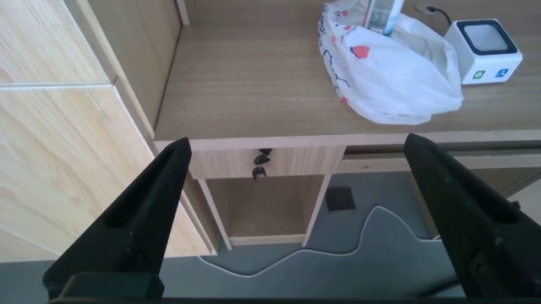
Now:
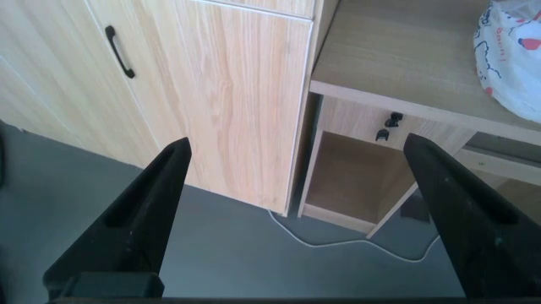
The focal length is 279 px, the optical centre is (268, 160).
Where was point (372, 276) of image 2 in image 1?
[317, 284]
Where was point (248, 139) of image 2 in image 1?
hidden
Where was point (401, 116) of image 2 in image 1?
[269, 149]
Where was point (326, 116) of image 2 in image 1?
[197, 166]
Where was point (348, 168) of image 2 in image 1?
[264, 184]
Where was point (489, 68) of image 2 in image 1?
[337, 78]
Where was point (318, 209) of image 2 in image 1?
[244, 238]
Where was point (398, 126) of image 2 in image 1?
[270, 159]
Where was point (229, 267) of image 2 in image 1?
out of view
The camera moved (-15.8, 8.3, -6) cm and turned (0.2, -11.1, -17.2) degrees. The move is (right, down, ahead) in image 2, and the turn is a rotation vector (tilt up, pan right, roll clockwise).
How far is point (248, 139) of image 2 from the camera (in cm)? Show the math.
Match in image 1: hidden, so can't triangulate
Estimated depth ≈ 73.3 cm
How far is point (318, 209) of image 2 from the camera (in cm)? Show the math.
Match in image 1: (244, 238)
Lens distortion: small
With the camera's turn undone = (244, 238) rotated by (-0.2, 11.1, 17.2) degrees = (275, 236)
Parallax in x = 275 − 318 = -43 px
Pixels from centre = 275 − 268 = 7 px
Depth = (focal length × move right − pixels from centre × move ahead) / parallax = (279 × (-15.8) − 7 × (-6)) / (-43) = (-4408.2 − (-42)) / (-43) = -4366.2 / (-43) = 101.5 cm
